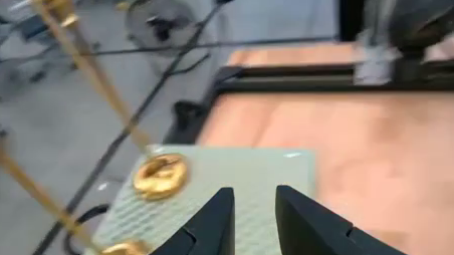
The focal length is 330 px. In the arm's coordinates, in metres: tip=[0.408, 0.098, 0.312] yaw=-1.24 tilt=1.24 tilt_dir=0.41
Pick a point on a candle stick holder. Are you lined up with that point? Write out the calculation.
Candle stick holder: pixel (160, 178)
Where the gripper would land if lowered straight down: below the picture
Offset right in the picture ≈ -0.118 m
Offset up in the picture ≈ 0.182 m
Picture right, in the arm's axes = (cos(yaw), sin(yaw)) = (cos(-1.24), sin(-1.24)) = (0.325, -0.946)
Picture up, in the arm's axes = (-sin(yaw), cos(yaw)) = (0.946, 0.325)
Move = offset right × picture right + offset up × picture up = -0.118 × (0.325, -0.946) + 0.182 × (0.946, 0.325) = (0.134, 0.171) m
Goal = tip + move = (0.408, 0.098) + (0.134, 0.171) = (0.542, 0.269) m
Length of the move = √(0.134² + 0.171²) = 0.217 m
Lined up (within 0.02 m)? 0.217 ≥ 0.02, so no
